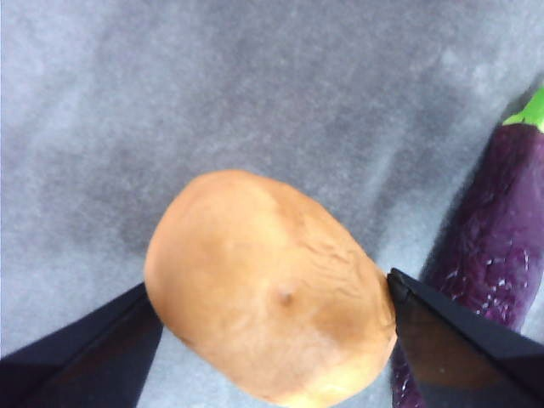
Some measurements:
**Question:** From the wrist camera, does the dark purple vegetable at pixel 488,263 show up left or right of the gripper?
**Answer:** right

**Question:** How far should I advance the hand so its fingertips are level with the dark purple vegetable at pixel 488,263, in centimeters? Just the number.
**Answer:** 2.0

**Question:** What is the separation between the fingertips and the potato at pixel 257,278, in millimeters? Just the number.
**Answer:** 36

